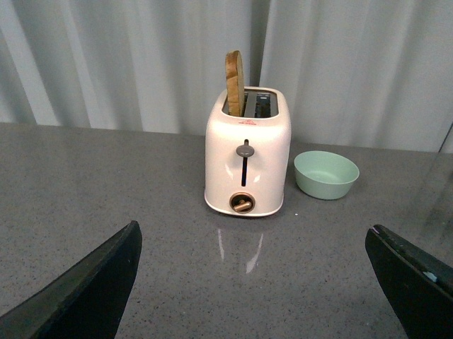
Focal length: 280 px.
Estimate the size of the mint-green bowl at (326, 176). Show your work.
Real size ≈ 11.3 cm
Edges: (296, 175), (358, 175)
Size in the image = 358 − 296 = 62 px
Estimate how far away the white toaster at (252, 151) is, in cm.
40.5
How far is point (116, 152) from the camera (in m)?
0.660
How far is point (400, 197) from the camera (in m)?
0.531
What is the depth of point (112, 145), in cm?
69.4
